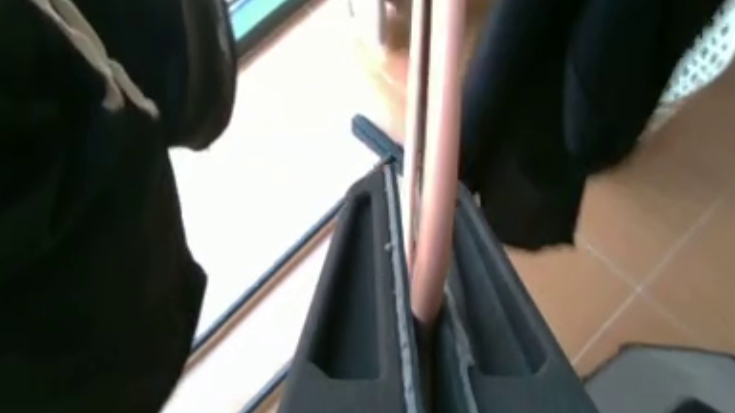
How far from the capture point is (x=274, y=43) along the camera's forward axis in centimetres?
153.7

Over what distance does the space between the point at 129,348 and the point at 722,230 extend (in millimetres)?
1208

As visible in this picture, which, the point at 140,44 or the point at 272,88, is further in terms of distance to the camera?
the point at 272,88

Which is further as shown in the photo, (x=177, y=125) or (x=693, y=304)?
(x=693, y=304)

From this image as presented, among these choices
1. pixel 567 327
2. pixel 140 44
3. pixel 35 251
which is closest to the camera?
pixel 35 251

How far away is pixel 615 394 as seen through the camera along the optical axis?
922 millimetres

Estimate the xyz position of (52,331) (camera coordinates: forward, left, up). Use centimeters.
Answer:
(38.5, 20.0, -8.0)

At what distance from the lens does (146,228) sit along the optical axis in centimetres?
46.4

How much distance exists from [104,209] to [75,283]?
0.051 meters

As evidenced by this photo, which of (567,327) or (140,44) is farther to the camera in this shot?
(567,327)

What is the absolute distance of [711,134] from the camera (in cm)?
134.3

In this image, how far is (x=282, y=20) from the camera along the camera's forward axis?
1564 millimetres

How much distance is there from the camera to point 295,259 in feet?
4.261

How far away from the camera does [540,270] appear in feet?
4.145

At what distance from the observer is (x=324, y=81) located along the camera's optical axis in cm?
147.8

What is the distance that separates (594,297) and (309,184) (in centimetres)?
64.1

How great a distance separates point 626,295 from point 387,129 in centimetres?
61.5

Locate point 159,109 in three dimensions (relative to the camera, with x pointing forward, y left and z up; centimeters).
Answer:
(51.1, 17.3, 8.0)

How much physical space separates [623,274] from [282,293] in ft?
2.277

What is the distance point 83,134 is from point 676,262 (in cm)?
118.9

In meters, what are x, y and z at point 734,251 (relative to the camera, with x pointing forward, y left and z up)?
(1.248, -0.738, -0.091)

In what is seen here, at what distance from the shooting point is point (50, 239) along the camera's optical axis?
34.6cm

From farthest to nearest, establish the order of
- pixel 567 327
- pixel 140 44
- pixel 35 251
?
pixel 567 327 → pixel 140 44 → pixel 35 251
